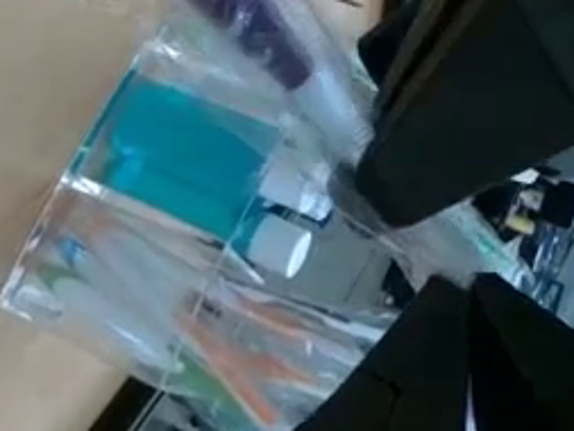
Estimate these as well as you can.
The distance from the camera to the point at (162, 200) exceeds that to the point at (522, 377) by 24 centimetres.
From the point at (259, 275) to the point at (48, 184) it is 9 centimetres.
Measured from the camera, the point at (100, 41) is 30 centimetres away.
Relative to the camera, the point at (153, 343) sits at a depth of 30 centimetres.
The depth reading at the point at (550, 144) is 10 centimetres.
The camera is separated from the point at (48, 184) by 31 centimetres.
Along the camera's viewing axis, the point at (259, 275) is 31 centimetres out.
